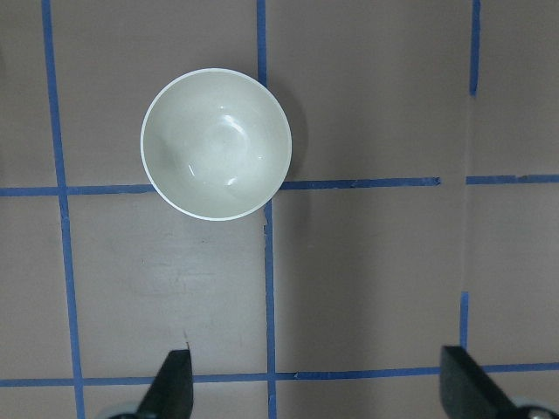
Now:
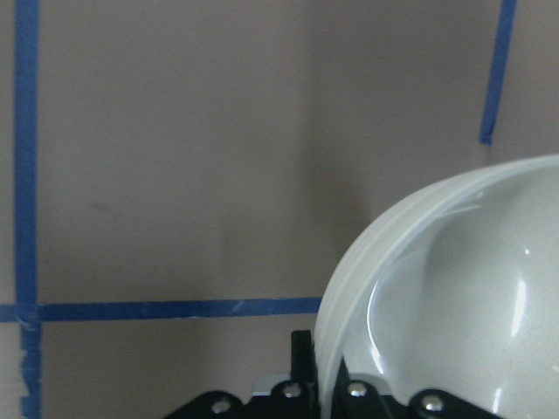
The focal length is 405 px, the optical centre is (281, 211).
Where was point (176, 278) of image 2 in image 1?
[325, 169]
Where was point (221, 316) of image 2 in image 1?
[345, 188]
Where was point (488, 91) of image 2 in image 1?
[473, 69]
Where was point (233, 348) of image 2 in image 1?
[352, 204]
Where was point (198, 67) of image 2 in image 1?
[331, 74]
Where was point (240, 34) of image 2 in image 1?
[348, 58]
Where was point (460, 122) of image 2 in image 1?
[459, 86]
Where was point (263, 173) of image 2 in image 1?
[361, 119]
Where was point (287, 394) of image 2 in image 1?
on the gripper
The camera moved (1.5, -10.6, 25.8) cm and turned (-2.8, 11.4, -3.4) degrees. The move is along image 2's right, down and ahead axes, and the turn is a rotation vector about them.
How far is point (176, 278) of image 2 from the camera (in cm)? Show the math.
In image 1: (325, 169)
Lens distortion: small
Without the rotation = (325, 169) rotated by (2.8, -11.4, 3.4) degrees = (247, 149)
Parallax in y = 149 − 278 = -129 px
Pixels from centre = 149 − 211 = -62 px
Depth = (focal length × move down − pixels from centre × move ahead) ÷ parallax = (405 × (-10.6) − (-62) × 25.8) ÷ (-129) = (-4293 − (-1599.6)) ÷ (-129) = -2693.4 ÷ (-129) = 20.9 cm
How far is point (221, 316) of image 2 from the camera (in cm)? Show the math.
In image 1: (345, 188)
Lens distortion: small
Without the rotation = (345, 188) rotated by (2.8, -11.4, 3.4) degrees = (266, 170)
Parallax in y = 170 − 316 = -146 px
Pixels from centre = 170 − 211 = -41 px
Depth = (focal length × move down − pixels from centre × move ahead) ÷ parallax = (405 × (-10.6) − (-41) × 25.8) ÷ (-146) = (-4293 − (-1057.8)) ÷ (-146) = -3235.2 ÷ (-146) = 22.2 cm
